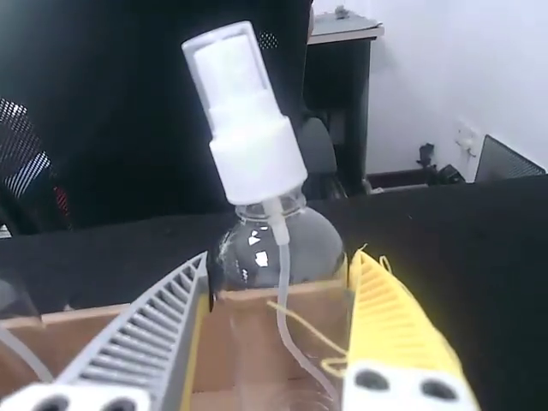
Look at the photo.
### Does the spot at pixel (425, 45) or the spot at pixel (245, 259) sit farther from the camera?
the spot at pixel (425, 45)

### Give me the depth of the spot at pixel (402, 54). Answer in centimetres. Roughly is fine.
about 146 centimeters

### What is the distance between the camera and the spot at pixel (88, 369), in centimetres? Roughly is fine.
about 8 centimeters

